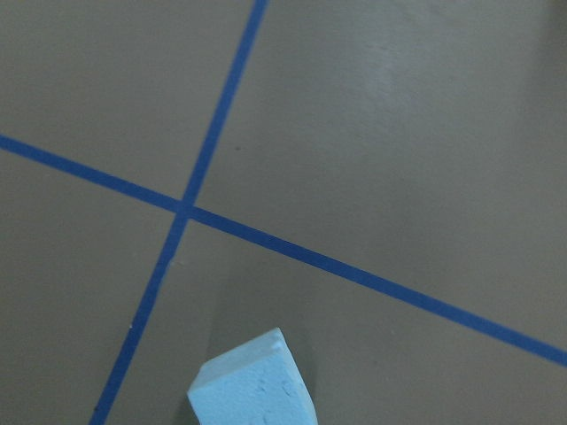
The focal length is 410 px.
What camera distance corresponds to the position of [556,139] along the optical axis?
0.999 ft

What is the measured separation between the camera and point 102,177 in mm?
296

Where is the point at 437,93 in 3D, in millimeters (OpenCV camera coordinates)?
(115, -89, 307)

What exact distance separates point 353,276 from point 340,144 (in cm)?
9.7

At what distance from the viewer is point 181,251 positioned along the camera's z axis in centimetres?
29.2

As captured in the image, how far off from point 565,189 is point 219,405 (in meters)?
0.283

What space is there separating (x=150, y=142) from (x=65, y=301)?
0.420ft

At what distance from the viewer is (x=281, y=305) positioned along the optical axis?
29.0 centimetres

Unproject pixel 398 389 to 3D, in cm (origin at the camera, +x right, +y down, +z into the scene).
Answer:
(8.0, 12.5, 28.6)

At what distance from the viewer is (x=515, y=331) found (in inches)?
11.45

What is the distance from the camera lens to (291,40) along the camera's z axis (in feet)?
1.018

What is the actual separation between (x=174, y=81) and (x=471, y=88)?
223 mm

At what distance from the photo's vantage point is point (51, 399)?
0.280 m

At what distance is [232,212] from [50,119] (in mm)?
152

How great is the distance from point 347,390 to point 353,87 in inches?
8.63

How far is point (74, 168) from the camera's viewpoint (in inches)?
11.68

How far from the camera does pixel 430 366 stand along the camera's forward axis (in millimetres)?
288

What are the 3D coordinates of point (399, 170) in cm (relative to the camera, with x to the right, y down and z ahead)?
(8.5, -3.0, 30.1)
